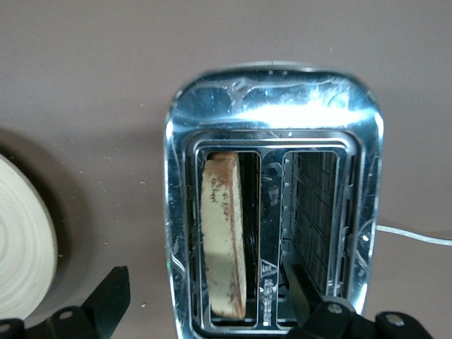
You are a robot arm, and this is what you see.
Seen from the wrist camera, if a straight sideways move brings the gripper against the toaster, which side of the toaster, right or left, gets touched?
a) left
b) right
a
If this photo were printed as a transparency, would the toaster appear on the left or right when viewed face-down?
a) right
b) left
b
